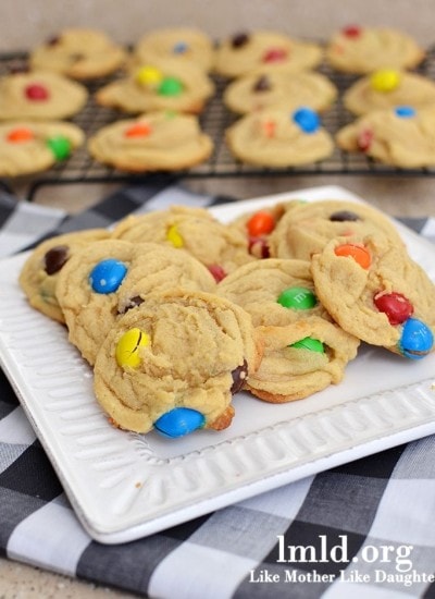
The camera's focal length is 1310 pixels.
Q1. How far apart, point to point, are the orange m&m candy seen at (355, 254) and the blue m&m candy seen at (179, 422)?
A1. Approximately 8.4cm.

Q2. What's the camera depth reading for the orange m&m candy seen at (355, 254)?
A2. Approximately 41.1cm.

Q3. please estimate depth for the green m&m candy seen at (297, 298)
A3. Approximately 40.6cm.

